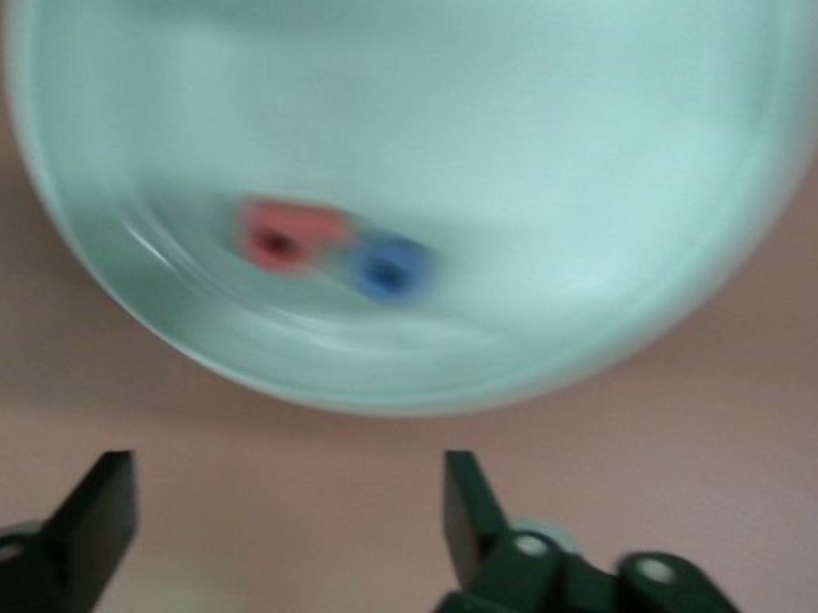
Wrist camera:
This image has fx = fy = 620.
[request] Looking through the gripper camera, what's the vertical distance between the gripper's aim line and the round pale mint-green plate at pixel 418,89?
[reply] 10 cm up
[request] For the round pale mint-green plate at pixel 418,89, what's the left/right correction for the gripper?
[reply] 4 cm to the right
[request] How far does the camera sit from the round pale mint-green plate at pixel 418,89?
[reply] 17 cm
